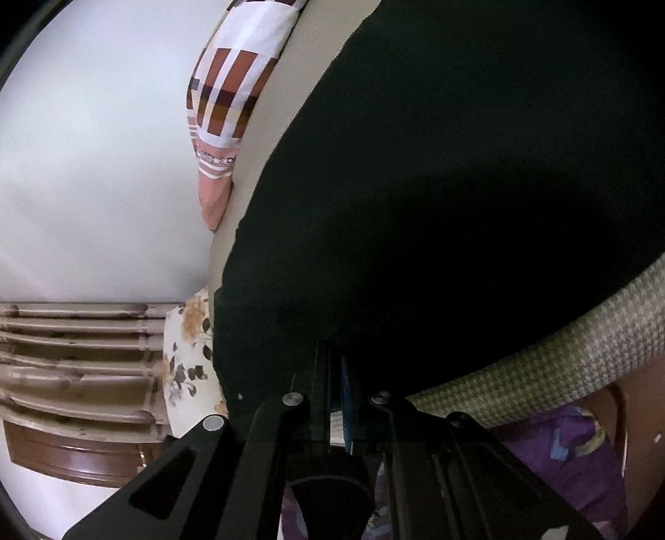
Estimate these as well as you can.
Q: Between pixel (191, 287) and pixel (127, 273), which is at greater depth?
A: pixel (191, 287)
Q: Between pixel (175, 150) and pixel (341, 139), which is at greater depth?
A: pixel (175, 150)
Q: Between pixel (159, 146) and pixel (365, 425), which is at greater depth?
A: pixel (159, 146)
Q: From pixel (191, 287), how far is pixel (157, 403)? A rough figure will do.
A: 0.58 m
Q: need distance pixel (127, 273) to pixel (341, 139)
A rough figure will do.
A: 1.14 m
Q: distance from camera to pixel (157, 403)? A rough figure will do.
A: 0.86 m
